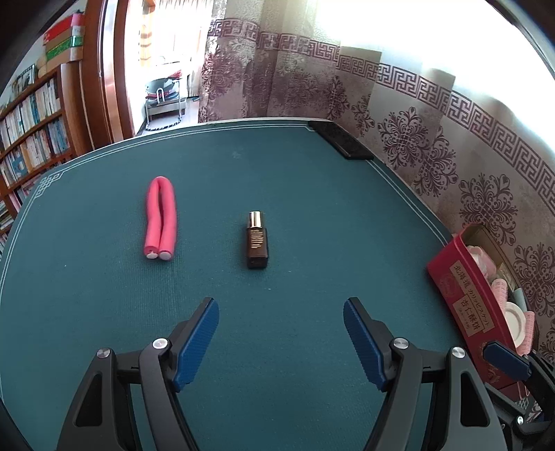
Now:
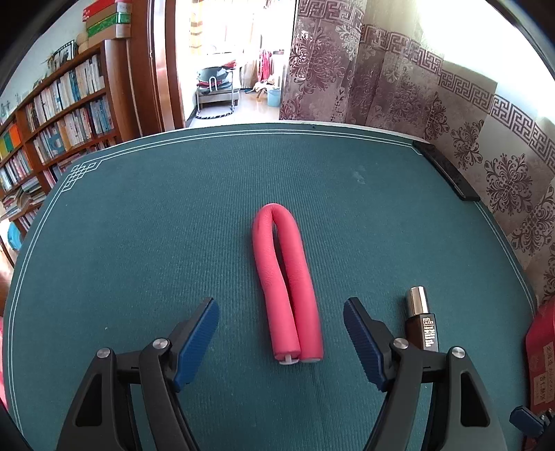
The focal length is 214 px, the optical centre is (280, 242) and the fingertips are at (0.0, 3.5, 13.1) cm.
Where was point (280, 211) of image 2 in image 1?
[162, 181]
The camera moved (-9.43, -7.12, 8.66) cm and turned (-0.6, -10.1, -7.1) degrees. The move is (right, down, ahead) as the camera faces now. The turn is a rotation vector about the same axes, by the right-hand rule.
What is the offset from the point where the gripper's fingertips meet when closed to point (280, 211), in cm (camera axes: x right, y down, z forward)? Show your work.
Same point in image 1: (162, 181)
Lens distortion: too large to triangulate
Estimated depth ≈ 16.5 cm
Right of the camera = (x - centre x) × depth / focal length = (280 - 280) × 16.5 / 214 = 0.0 cm
Down from the camera = (y - centre y) × depth / focal length = (211 - 242) × 16.5 / 214 = -2.4 cm
Offset = (right, down, depth) - fingertips = (0.0, -2.4, 16.5) - (0.0, 3.5, 13.1) = (0.0, -5.9, 3.4) cm
Between the fingers? no
